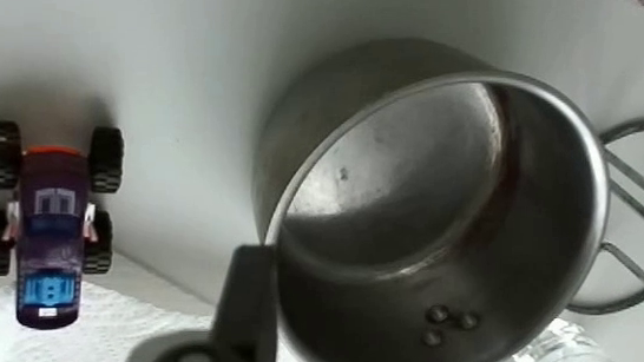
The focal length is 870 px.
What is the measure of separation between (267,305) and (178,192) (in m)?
0.273

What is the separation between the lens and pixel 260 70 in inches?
15.07

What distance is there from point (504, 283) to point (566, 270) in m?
0.034

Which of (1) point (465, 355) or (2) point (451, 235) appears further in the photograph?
(2) point (451, 235)

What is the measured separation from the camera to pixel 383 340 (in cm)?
40.1

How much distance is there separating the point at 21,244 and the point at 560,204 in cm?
23.0

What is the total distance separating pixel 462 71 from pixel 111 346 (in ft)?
0.652

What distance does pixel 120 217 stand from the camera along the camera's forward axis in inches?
15.65

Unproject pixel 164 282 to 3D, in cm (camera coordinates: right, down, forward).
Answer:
(-7.5, 4.8, 41.6)

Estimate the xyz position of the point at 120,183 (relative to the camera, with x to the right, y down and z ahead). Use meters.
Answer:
(-0.084, 0.001, 0.363)

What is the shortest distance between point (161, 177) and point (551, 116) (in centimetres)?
17.5

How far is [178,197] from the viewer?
0.401 meters

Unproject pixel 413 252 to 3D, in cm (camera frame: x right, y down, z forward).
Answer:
(4.7, 3.7, 43.9)

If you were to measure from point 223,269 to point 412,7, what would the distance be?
0.511 ft

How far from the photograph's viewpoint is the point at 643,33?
433 mm

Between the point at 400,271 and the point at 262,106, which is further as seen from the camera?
the point at 400,271

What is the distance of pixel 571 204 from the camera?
381 mm

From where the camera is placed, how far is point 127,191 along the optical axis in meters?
0.392

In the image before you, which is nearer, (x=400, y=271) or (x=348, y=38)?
(x=348, y=38)

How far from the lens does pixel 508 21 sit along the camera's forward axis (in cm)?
40.7

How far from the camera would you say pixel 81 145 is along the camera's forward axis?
1.233 ft
